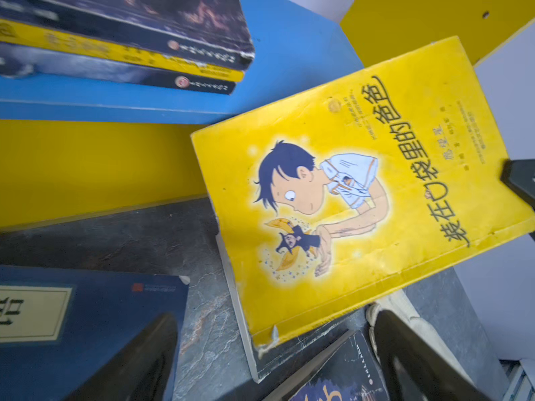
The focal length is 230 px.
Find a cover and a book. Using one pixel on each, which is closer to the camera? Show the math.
Cover: at (195, 29), depth: about 12.6 cm
Book: at (358, 192), depth: about 15.3 cm
Comparison: 12.6 < 15.3
Closer: cover
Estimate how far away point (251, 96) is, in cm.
19.3
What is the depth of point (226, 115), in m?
0.172
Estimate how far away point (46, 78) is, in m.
0.113
